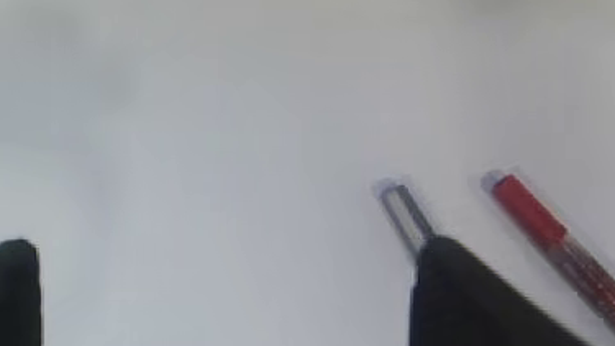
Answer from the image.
* **axial distance tip to the red glitter glue pen:** 19.1 cm
* **the red glitter glue pen lateral side:** right
